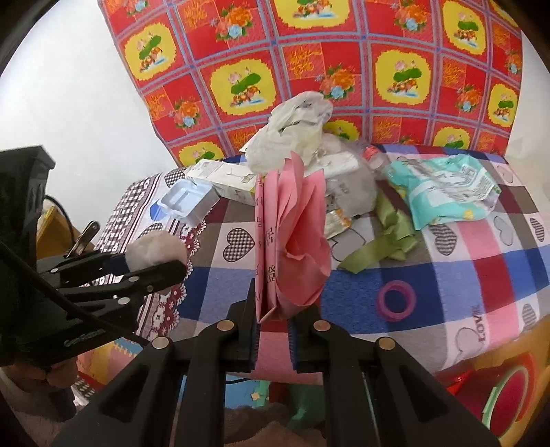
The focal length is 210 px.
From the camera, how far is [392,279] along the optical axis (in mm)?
216

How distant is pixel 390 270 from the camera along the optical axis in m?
0.224

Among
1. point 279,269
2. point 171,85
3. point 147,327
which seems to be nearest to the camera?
point 279,269

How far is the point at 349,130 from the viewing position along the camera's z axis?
1.205 ft

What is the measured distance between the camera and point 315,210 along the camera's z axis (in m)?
0.082

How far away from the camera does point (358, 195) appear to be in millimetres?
235

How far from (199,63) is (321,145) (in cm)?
26.7

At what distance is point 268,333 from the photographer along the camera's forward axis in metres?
0.213

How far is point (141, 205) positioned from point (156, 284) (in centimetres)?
39.6

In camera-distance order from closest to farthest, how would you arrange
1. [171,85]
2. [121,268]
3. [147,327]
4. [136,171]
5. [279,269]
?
[279,269] < [121,268] < [147,327] < [171,85] < [136,171]

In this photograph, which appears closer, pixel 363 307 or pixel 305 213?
pixel 305 213

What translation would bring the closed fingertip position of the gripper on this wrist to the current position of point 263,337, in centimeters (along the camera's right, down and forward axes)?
(-1.5, 8.0, 8.3)

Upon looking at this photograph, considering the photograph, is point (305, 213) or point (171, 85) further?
point (171, 85)

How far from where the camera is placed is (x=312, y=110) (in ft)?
0.817

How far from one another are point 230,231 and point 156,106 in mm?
311

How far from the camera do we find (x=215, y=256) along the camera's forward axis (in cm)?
29.5

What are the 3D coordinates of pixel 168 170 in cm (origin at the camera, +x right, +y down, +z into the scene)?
(-28.1, -15.8, 48.7)

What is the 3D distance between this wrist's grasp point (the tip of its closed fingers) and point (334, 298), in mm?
120

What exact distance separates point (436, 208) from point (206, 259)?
1.069ft

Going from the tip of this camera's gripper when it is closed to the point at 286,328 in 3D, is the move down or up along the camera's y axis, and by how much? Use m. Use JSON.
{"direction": "down", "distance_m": 0.070}

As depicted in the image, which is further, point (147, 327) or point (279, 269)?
point (147, 327)

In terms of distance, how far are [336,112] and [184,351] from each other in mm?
410

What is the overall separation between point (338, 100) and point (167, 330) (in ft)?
1.511

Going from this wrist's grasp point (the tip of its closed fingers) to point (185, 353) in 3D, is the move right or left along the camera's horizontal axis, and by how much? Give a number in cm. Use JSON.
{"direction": "left", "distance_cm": 3.5}

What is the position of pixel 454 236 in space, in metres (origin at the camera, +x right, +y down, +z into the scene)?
(0.254, 0.007, 0.222)

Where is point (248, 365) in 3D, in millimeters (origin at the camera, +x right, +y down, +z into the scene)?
(-10, 49, 65)

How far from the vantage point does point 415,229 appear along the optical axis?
0.241 m
